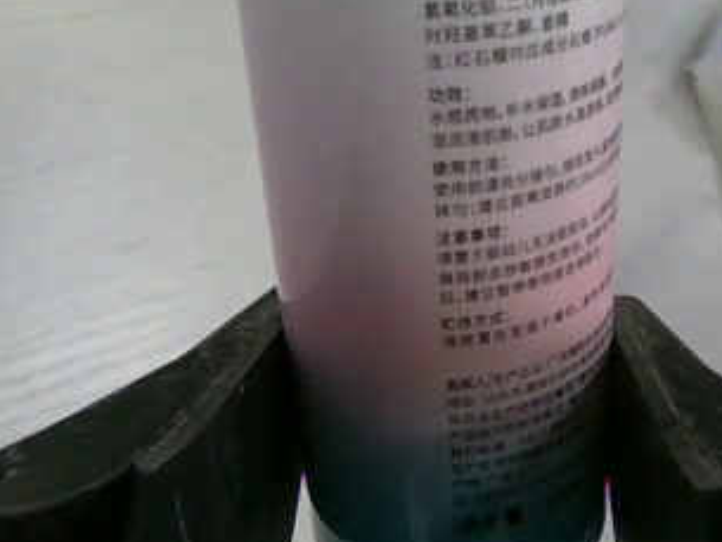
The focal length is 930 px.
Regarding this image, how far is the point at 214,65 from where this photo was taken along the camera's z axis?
0.963 ft

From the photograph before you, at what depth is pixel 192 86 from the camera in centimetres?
29.0

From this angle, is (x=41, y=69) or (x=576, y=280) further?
(x=41, y=69)

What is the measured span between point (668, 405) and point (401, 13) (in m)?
0.048

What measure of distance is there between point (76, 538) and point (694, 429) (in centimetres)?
5.4

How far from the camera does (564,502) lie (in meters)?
0.113

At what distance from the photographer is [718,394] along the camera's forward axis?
0.314 feet

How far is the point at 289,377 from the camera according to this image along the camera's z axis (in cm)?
12.4

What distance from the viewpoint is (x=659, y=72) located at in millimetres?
447

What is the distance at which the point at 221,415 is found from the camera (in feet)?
0.325

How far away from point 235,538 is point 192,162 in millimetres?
200

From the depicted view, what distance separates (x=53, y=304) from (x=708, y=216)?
0.347 m

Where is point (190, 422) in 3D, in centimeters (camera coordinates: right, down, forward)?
(-1.6, 1.5, 9.6)

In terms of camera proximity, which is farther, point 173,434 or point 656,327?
point 656,327

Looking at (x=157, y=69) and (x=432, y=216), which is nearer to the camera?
(x=432, y=216)

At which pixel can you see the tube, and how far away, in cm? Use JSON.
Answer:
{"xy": [441, 60], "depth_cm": 8.5}

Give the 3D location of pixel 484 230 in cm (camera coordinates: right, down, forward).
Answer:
(1.3, -0.4, 9.3)

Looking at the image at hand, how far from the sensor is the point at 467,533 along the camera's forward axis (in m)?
0.110
